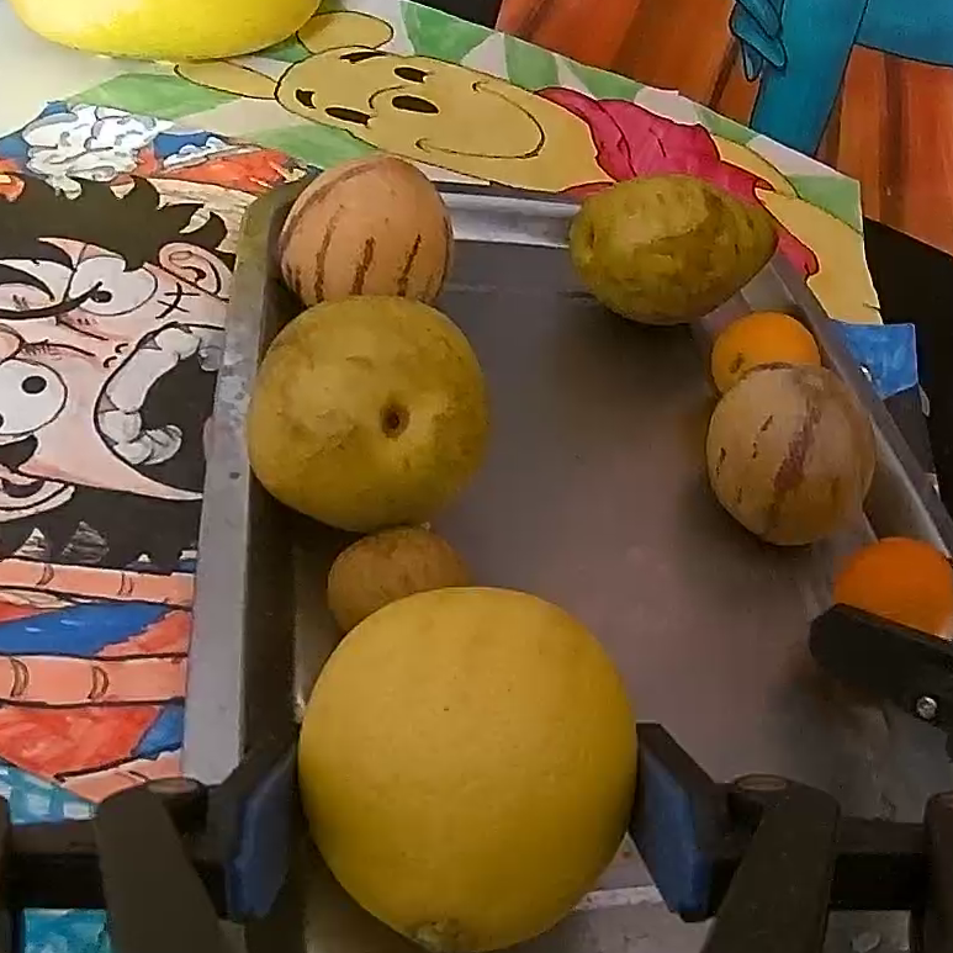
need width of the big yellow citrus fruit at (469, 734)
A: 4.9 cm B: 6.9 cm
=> A: 4.9 cm
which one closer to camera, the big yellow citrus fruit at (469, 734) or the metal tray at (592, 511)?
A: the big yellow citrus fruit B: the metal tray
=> A: the big yellow citrus fruit
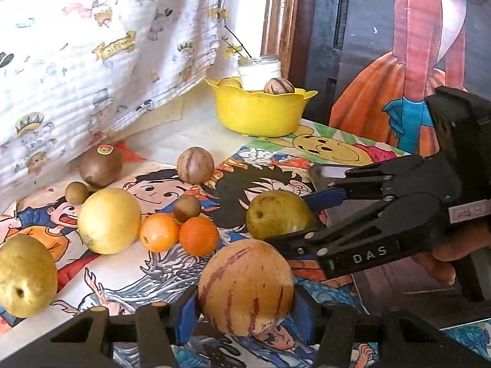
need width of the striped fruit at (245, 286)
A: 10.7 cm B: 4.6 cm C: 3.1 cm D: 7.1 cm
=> B: 4.6 cm
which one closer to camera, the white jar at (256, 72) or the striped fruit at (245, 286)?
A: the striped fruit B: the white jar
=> A: the striped fruit
